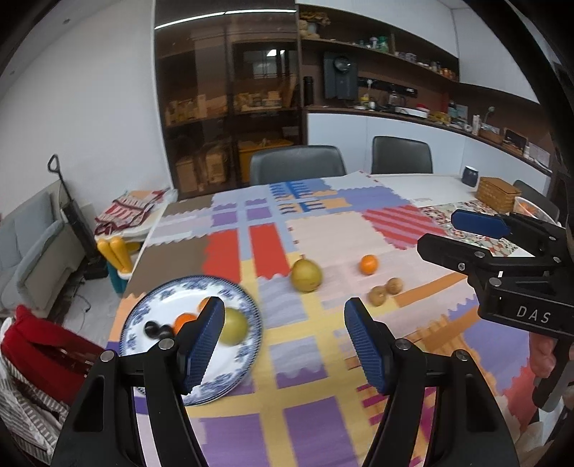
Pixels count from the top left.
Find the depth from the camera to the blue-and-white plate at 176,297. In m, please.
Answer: 0.319
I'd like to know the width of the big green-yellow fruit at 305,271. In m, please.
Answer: 0.049
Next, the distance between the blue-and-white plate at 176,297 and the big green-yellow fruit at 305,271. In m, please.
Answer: 0.211
